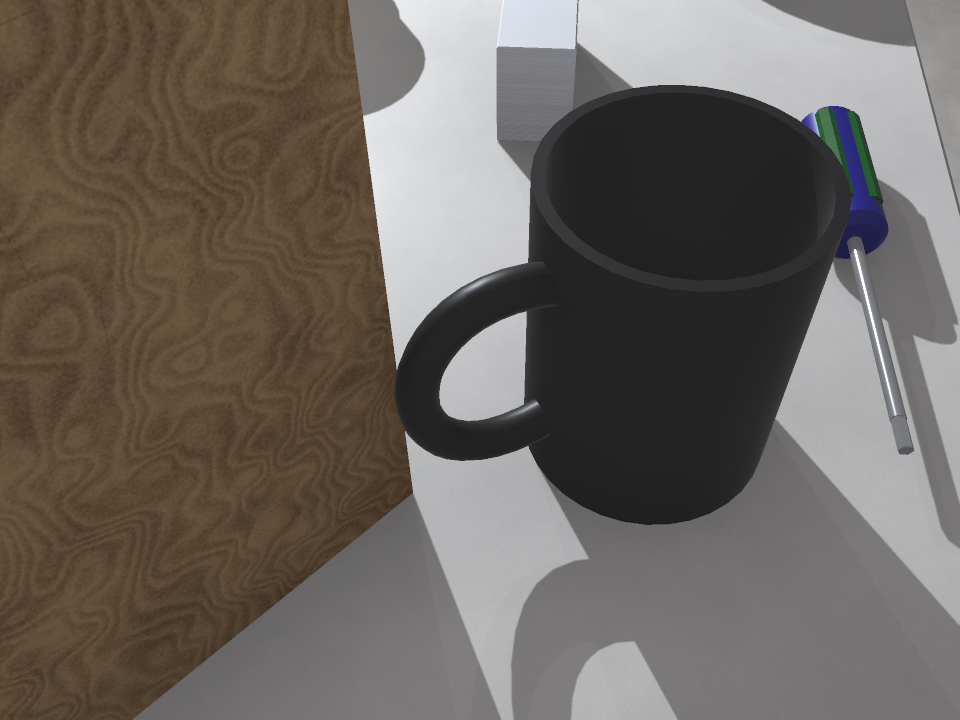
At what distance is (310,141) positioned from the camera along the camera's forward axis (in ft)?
0.52

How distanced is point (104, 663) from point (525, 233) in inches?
7.22

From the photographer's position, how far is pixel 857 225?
0.29 metres

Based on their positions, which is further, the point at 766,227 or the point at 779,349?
the point at 766,227

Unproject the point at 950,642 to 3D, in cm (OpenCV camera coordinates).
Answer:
(11.1, 6.6, 22.8)

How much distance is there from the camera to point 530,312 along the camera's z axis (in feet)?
0.75

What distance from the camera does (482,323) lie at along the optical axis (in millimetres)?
199

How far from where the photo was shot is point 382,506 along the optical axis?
24.9 centimetres

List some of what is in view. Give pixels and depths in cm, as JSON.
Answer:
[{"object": "mug", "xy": [631, 343], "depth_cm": 19.8}]

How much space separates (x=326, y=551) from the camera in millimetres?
241

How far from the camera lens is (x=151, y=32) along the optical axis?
12.7cm

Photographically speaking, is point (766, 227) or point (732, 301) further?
point (766, 227)

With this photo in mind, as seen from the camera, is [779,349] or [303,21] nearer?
[303,21]

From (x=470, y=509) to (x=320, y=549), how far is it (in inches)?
1.59

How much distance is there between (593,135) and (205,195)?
10.6 centimetres

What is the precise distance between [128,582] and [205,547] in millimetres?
17

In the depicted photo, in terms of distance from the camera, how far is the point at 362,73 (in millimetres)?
379

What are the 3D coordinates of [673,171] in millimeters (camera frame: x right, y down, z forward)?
(48, -47, 240)
